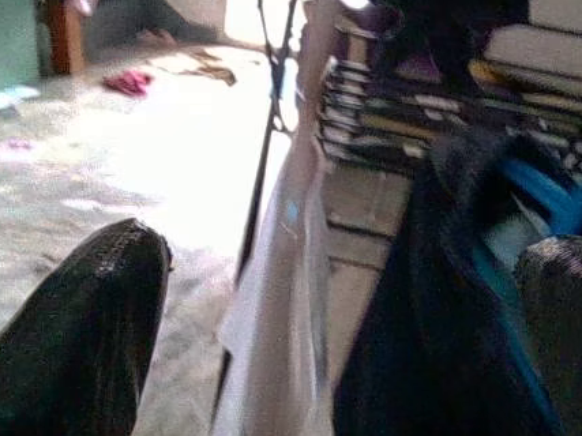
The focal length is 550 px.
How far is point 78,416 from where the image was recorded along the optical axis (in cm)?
6.5

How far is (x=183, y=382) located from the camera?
990 mm

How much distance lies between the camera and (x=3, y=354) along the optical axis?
0.207 feet

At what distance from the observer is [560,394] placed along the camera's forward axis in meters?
0.086

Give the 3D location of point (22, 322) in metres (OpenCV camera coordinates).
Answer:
(-0.033, 0.013, 0.069)

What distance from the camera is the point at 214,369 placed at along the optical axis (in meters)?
1.022

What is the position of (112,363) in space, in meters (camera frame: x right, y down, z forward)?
(-0.024, 0.020, 0.075)

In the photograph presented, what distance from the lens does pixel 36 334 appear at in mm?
66

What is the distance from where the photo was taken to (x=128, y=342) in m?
0.081

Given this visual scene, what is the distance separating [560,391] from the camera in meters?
0.086

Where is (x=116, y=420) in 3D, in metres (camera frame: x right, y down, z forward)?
(-0.025, 0.029, 0.077)

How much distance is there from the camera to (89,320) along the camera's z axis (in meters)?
0.069
